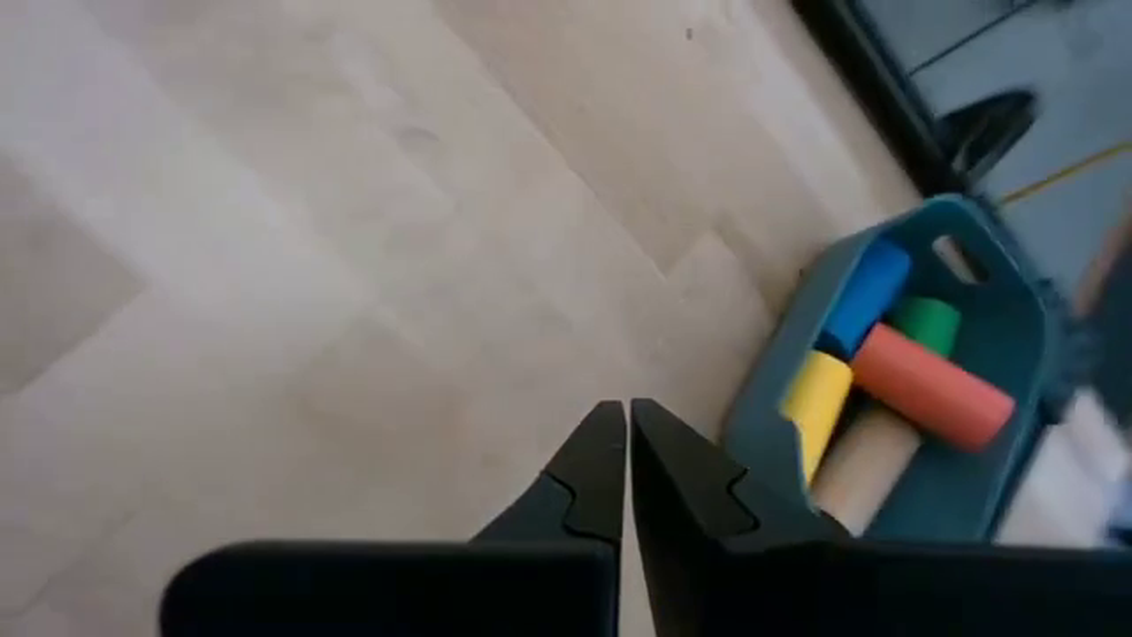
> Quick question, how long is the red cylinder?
0.070 m
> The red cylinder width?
0.031 m
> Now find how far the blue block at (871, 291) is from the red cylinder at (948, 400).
0.062 m
